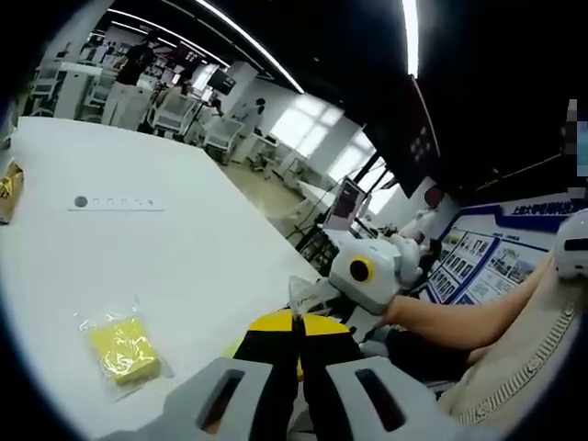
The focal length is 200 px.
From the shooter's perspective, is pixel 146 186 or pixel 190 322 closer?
pixel 190 322

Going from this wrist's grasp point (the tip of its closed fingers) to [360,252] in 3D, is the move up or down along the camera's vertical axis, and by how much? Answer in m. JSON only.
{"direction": "up", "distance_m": 0.021}

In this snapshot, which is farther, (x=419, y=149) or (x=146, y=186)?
(x=419, y=149)

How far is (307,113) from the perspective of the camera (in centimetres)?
510.3

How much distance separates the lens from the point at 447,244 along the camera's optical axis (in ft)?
9.529

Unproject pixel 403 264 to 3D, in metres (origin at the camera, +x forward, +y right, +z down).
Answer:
(0.173, 0.107, 0.044)

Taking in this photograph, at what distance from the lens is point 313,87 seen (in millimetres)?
4564

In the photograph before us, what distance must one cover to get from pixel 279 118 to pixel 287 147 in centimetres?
122.9

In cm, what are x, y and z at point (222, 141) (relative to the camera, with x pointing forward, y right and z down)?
(269.1, -116.6, -123.2)

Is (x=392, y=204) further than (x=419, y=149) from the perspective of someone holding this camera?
Yes

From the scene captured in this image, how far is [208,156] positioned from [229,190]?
0.361 metres

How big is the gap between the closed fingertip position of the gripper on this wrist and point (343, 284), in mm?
91

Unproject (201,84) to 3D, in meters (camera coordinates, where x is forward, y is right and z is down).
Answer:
(4.644, -3.158, -4.474)

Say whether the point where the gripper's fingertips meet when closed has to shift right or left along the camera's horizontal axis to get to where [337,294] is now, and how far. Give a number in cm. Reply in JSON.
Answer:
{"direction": "right", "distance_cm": 4.7}

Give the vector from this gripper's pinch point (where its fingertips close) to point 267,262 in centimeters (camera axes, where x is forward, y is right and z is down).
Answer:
(45.6, -8.9, 7.5)

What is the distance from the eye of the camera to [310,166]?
5125mm

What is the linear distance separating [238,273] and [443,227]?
4744mm

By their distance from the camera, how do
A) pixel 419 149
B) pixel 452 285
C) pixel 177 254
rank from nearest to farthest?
1. pixel 177 254
2. pixel 419 149
3. pixel 452 285

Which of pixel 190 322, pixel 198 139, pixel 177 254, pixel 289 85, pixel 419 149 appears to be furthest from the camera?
pixel 289 85

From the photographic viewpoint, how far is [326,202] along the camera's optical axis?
2.229m

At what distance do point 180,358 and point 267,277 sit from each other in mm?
336

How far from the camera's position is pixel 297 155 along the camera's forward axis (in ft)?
17.070

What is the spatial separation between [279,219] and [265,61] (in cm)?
500.4

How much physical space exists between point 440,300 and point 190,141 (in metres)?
4.594

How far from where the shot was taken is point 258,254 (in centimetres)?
58.5

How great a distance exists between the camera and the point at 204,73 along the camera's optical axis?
14.788ft

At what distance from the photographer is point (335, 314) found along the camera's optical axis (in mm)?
211
